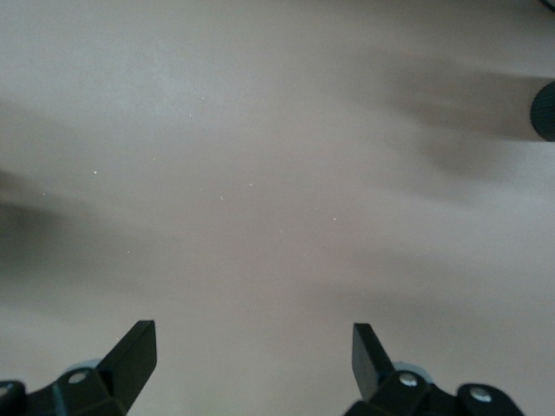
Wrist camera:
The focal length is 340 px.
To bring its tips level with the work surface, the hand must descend 40.5 cm.
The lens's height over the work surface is 55.7 cm.
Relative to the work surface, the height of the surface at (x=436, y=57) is 0.0 cm.
